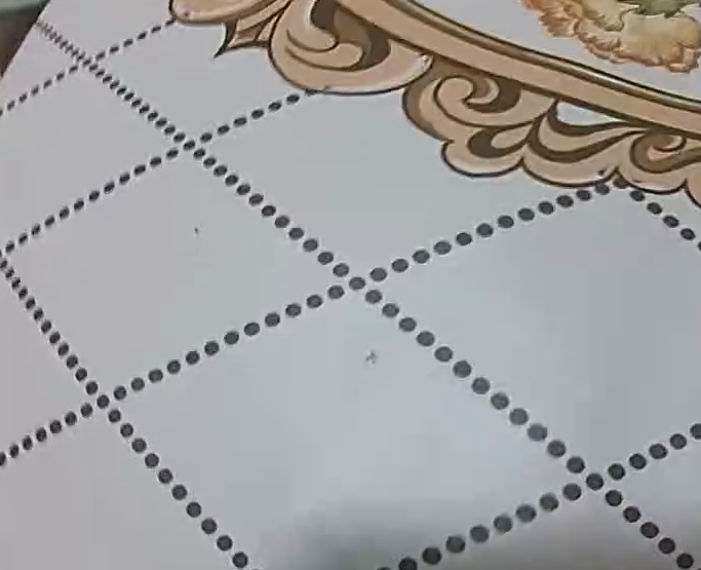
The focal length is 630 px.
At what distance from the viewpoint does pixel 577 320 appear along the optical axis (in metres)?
0.12

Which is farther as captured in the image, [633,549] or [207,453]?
[207,453]

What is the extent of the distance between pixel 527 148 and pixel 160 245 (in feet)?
0.29

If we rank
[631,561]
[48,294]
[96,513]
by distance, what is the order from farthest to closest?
[48,294]
[96,513]
[631,561]

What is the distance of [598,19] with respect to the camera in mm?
154

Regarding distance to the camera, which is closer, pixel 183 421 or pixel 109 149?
pixel 183 421

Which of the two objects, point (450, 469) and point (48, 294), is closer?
point (450, 469)

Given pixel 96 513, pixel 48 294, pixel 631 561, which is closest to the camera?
pixel 631 561

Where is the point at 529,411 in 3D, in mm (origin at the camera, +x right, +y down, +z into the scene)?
(34, 24, 115)

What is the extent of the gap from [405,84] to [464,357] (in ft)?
0.24

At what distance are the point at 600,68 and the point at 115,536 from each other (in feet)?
0.52

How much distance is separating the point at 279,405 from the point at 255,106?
8.0 cm

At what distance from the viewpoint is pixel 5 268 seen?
0.512 feet

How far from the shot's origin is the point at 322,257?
0.14 metres

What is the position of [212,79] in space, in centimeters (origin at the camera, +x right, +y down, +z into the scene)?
(-4.0, -5.8, 16.8)

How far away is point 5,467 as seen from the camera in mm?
132

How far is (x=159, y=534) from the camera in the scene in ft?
0.39

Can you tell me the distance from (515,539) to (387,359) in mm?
43

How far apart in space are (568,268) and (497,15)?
8.0 cm

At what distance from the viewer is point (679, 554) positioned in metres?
0.10

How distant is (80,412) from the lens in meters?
0.13

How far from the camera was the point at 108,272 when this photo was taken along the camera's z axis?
0.15 m

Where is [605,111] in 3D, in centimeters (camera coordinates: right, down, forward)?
(6.0, -4.5, 14.1)
